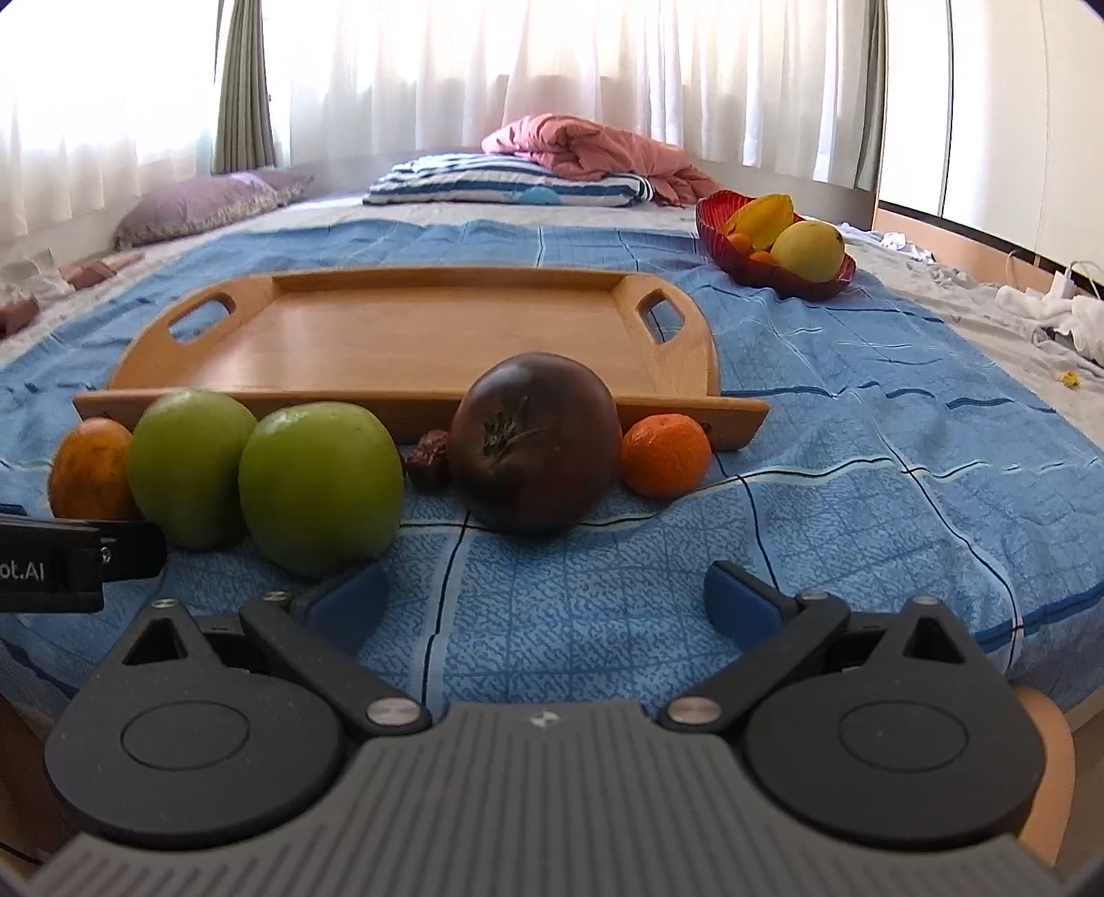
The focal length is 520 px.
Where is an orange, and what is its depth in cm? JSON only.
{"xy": [664, 450], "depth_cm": 18.9}
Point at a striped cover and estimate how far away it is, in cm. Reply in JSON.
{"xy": [454, 176], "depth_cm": 113.7}
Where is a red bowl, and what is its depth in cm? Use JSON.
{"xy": [715, 210], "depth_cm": 62.3}
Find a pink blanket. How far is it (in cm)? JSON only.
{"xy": [573, 148], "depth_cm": 110.8}
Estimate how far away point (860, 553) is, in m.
0.159
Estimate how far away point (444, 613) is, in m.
0.143
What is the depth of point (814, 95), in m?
1.364
